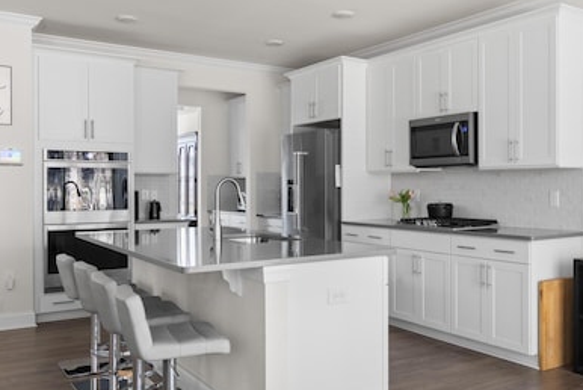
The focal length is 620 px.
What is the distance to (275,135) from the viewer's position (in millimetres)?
7575

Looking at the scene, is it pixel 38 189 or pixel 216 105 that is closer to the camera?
pixel 38 189

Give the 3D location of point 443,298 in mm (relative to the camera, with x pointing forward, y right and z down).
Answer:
(4655, 1163, 792)

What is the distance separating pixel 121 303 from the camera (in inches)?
106

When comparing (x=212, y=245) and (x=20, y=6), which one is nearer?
(x=212, y=245)

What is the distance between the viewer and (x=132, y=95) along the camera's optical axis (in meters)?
6.16

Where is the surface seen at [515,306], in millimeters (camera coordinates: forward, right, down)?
(4057, 1513, 749)

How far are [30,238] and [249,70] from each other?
3.06 metres

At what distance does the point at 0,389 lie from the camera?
389cm

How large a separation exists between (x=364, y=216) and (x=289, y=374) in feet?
10.8

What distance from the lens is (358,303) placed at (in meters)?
3.12

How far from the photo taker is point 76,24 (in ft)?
18.9

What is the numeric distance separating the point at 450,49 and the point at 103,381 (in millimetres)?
3527

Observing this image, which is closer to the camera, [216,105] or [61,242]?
[61,242]

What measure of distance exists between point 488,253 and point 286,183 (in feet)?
8.91

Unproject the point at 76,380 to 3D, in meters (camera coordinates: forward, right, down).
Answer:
(4.00, -1.33, 1.16)

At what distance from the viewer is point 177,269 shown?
2.58m

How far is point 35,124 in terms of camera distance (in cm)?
570

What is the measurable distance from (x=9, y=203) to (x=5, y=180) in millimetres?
194

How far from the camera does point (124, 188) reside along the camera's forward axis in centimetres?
604

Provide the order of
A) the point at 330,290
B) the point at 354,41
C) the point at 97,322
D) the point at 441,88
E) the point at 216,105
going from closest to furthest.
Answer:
the point at 330,290 < the point at 97,322 < the point at 441,88 < the point at 354,41 < the point at 216,105

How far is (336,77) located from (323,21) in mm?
666

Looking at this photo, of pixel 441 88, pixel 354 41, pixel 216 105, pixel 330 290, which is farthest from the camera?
pixel 216 105
